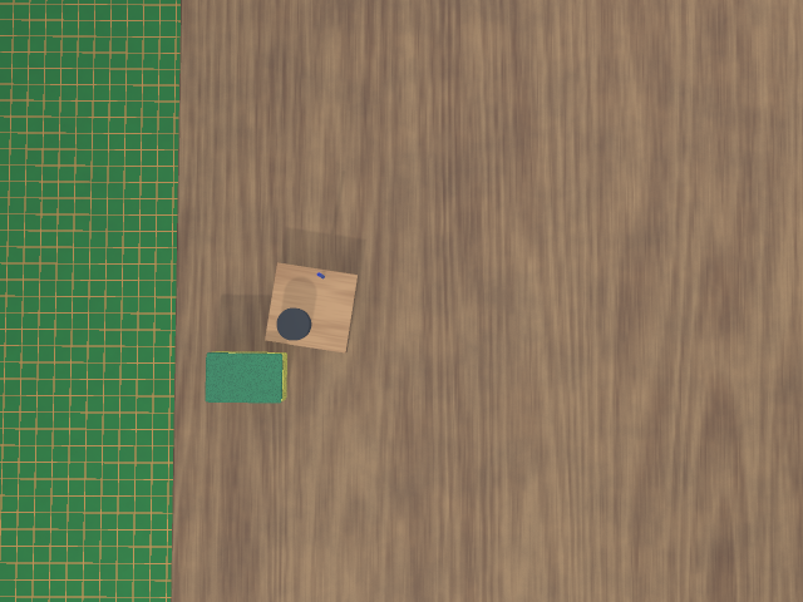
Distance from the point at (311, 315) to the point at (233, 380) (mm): 119 millimetres
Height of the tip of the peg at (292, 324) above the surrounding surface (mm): 20 millimetres
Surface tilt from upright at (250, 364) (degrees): 90 degrees
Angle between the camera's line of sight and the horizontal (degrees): 88 degrees
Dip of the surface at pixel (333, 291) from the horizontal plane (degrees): 0 degrees
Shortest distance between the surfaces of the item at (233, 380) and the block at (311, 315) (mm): 12 millimetres
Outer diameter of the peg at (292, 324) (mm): 39 millimetres
